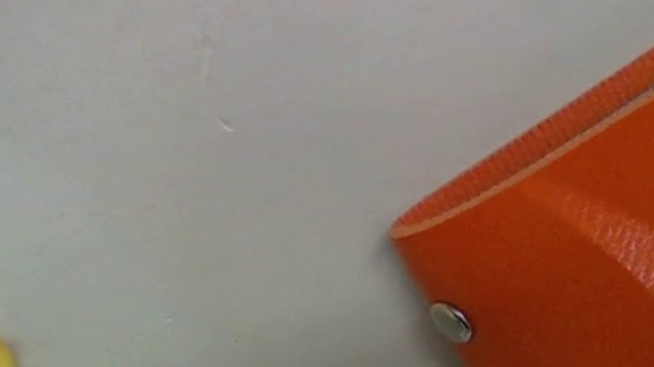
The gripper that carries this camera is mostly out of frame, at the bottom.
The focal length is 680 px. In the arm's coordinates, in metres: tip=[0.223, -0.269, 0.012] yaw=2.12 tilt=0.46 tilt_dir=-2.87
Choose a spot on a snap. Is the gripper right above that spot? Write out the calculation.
Snap: at (449, 324)
Going straight down, the gripper lands at: (336, 345)
Gap right in the image ≈ 0.014 m
Gap up in the image ≈ 0.006 m
Image right, in the arm's axes = (cos(yaw), sin(yaw)) = (cos(2.12), sin(2.12)) = (-0.522, 0.853)
Image up, in the arm's axes = (-sin(yaw), cos(yaw)) = (-0.853, -0.522)
Move = gap right × image right + gap up × image up = 0.014 × (-0.522, 0.853) + 0.006 × (-0.853, -0.522) = (-0.012, 0.009) m
Target = tip + move = (0.223, -0.269) + (-0.012, 0.009) = (0.211, -0.260) m
Length of the move = √((-0.012)² + 0.009²) = 0.015 m
Lined up (within 0.02 m)? 0.015 < 0.02, so yes
